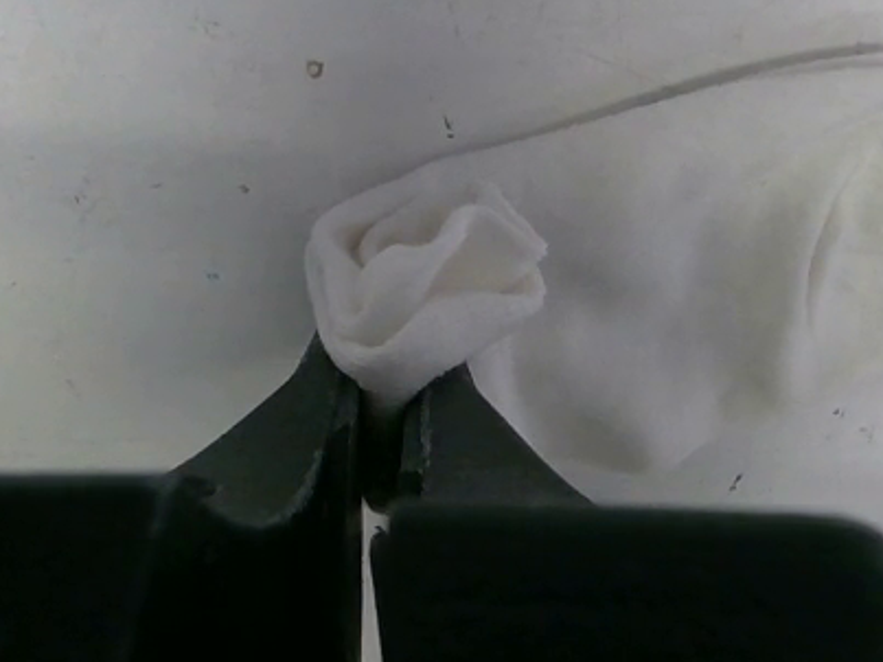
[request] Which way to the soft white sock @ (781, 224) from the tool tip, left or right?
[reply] right
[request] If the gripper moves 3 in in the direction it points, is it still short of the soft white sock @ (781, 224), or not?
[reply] no
